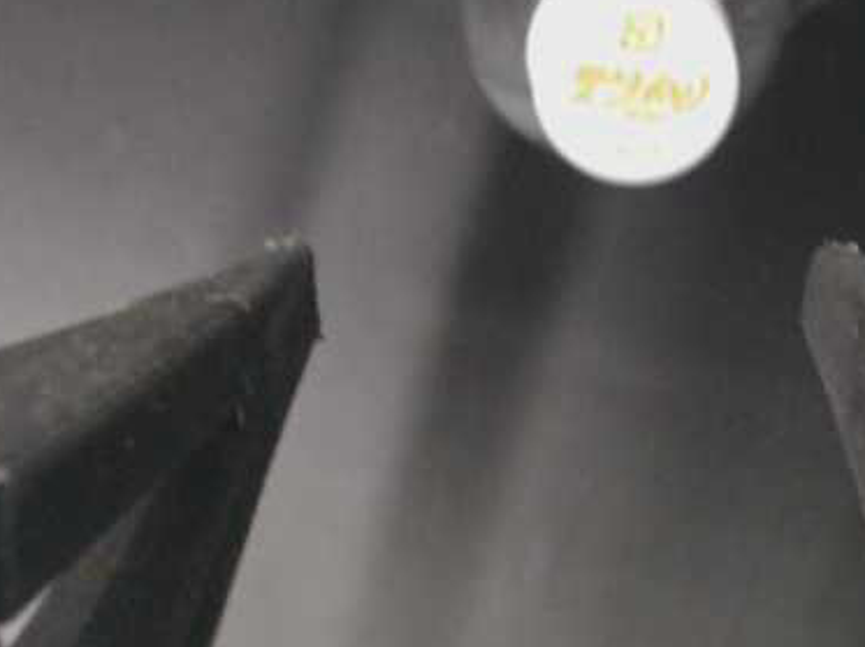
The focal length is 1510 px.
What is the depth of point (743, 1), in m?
0.296
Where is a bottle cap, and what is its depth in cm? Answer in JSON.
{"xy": [631, 68], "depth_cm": 22.3}
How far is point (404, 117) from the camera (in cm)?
43.3
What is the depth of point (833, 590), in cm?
46.5
